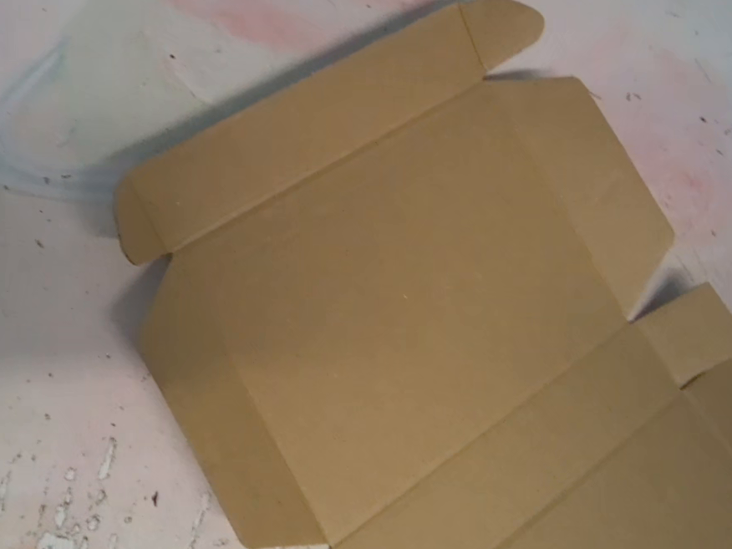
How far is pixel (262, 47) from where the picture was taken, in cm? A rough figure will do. 30
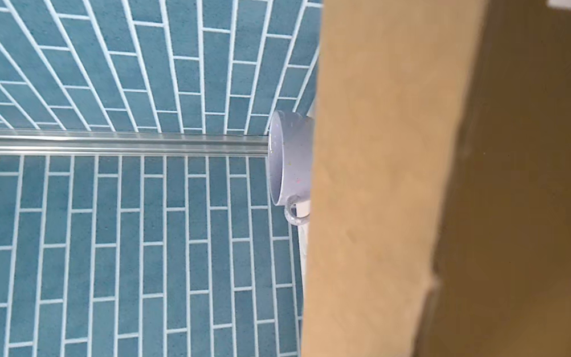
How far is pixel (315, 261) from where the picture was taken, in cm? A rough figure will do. 7
